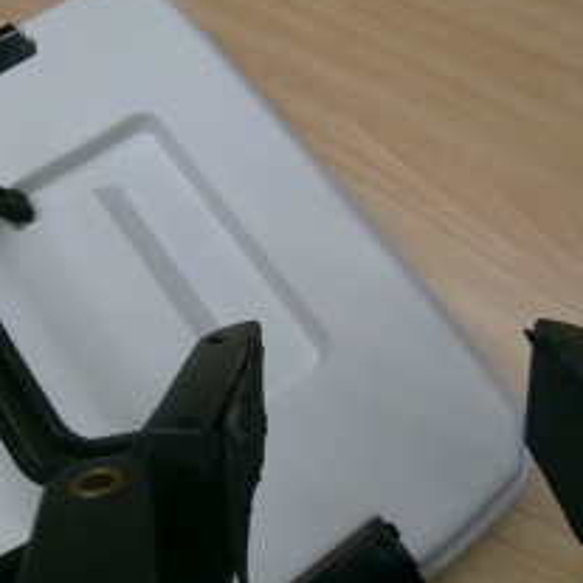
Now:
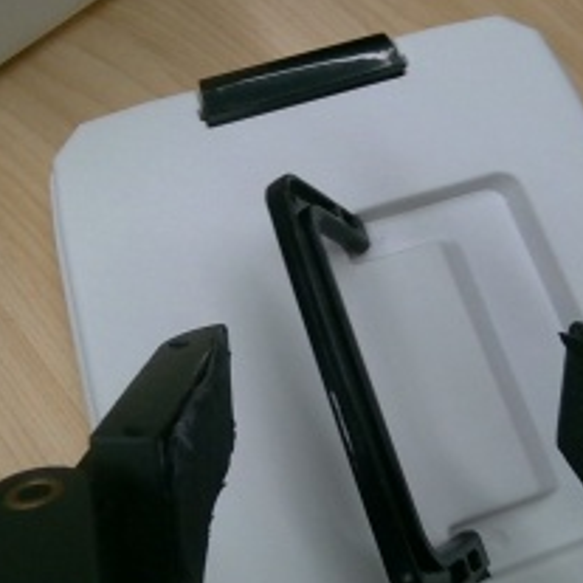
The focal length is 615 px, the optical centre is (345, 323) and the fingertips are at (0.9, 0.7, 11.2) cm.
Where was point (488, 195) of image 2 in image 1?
[138, 137]
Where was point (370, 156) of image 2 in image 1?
[16, 132]
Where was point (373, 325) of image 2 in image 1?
[37, 275]
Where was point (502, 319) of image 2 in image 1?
[168, 238]
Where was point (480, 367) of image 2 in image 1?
[153, 283]
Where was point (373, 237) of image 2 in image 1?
[37, 203]
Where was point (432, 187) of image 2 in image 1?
[79, 143]
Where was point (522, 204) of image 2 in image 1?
[165, 135]
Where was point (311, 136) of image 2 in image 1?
out of view
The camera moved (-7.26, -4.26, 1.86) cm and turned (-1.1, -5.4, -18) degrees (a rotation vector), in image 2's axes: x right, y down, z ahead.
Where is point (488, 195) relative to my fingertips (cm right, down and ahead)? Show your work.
In image 1: (138, 137)
Lens distortion: small
Corrected for the turn = (138, 137) rotated by (1.1, 5.4, 18) degrees = (266, 83)
Parallax in x = 266 - 488 = -222 px
Pixels from centre = 266 - 345 = -79 px
Depth = (focal length · move right - pixels from centre · move ahead) / parallax = (615 · (-7.26) - (-79) · 1.86) / (-222) = (-4464.9 - (-146.94)) / (-222) = -4317.96 / (-222) = 19.5 cm
Right of the camera = (x - centre x) · depth / focal length = (488 - 345) · 19.5 / 615 = 4.5 cm
Down from the camera = (y - centre y) · depth / focal length = (195 - 323) · 19.5 / 615 = -4.1 cm
Offset = (right, down, depth) - fingertips = (4.5, -4.1, 19.5) - (0.9, 0.7, 11.2) = (3.6, -4.8, 8.3) cm
Would the fingertips close on that exact spot? no
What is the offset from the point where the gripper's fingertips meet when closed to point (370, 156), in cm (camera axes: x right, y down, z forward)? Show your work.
In image 1: (16, 132)
Lens distortion: small
Corrected for the turn = (16, 132) rotated by (1.1, 5.4, 18) degrees = (157, 46)
Parallax in x = 157 - 370 = -213 px
Pixels from centre = 157 - 345 = -188 px
Depth = (focal length · move right - pixels from centre · move ahead) / parallax = (615 · (-7.26) - (-188) · 1.86) / (-213) = (-4464.9 - (-349.68)) / (-213) = -4115.22 / (-213) = 19.3 cm
Right of the camera = (x - centre x) · depth / focal length = (370 - 345) · 19.3 / 615 = 0.8 cm
Down from the camera = (y - centre y) · depth / focal length = (156 - 323) · 19.3 / 615 = -5.2 cm
Offset = (right, down, depth) - fingertips = (0.8, -5.2, 19.3) - (0.9, 0.7, 11.2) = (-0.1, -5.9, 8.1) cm
Would the fingertips close on that exact spot? no
